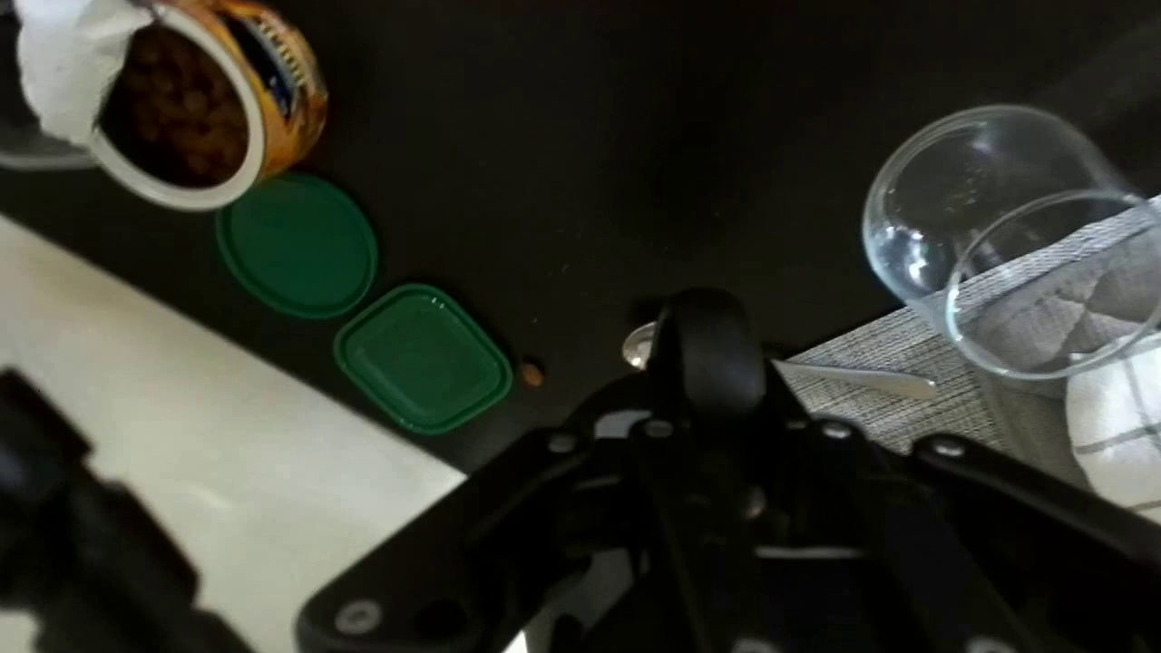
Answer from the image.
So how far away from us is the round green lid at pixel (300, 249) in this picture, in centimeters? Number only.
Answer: 36.8
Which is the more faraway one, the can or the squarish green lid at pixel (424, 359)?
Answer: squarish green lid
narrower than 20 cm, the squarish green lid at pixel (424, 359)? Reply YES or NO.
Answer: YES
